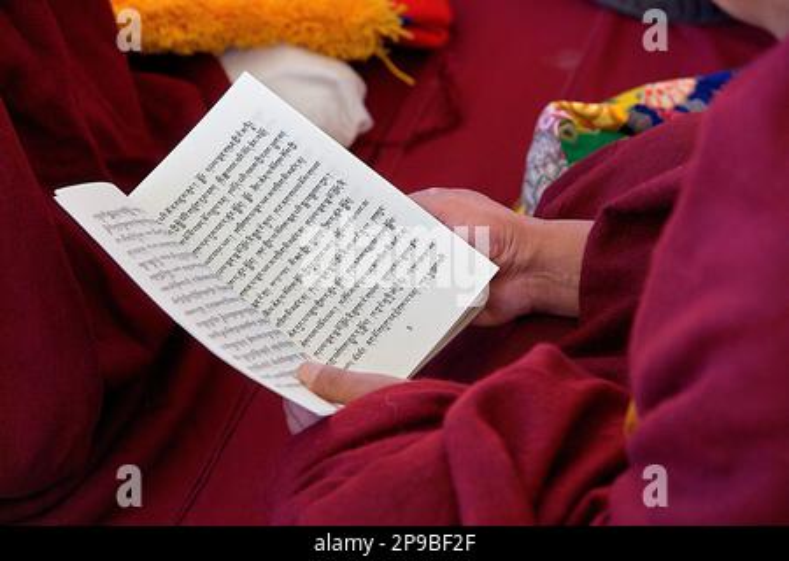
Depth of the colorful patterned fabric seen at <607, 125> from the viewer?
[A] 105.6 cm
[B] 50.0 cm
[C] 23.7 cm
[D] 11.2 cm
[A] 105.6 cm
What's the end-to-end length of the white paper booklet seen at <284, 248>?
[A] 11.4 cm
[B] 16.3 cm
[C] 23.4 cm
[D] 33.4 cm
[C] 23.4 cm
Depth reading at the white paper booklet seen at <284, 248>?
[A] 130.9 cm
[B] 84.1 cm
[B] 84.1 cm
